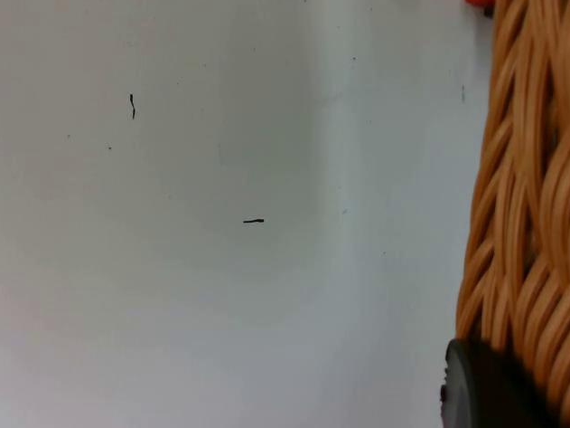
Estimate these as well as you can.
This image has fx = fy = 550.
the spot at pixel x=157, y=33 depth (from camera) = 32.0 cm
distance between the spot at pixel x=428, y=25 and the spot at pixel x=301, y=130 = 12.3 cm
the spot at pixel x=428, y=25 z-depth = 39.5 cm
